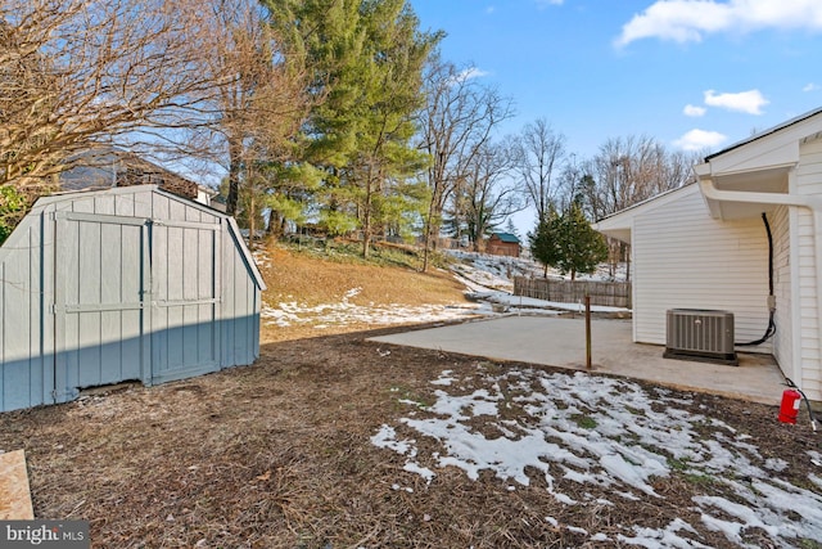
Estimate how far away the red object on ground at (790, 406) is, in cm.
300.8
